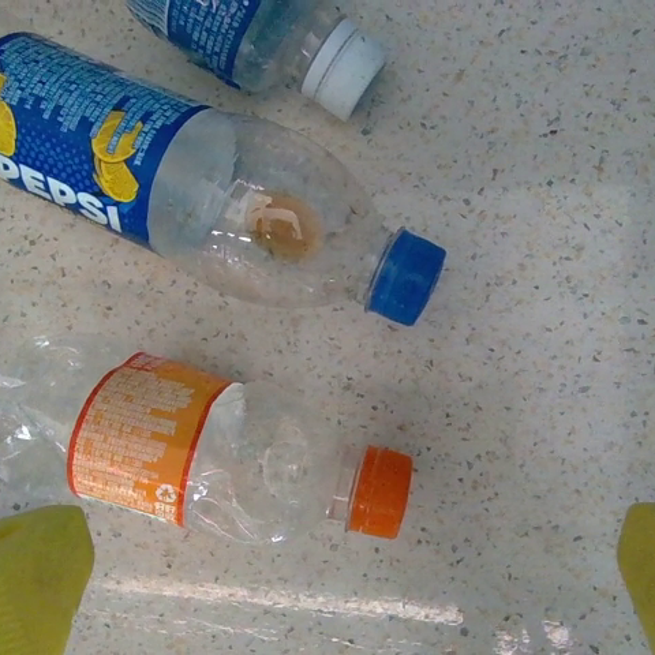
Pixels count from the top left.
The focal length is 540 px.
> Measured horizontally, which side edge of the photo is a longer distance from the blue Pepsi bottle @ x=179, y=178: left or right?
Right.
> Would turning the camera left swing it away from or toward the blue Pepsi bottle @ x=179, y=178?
Toward.
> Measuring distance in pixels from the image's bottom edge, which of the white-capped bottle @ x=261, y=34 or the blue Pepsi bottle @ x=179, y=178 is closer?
The blue Pepsi bottle.
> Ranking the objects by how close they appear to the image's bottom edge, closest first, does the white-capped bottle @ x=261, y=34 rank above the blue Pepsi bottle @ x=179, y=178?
No.
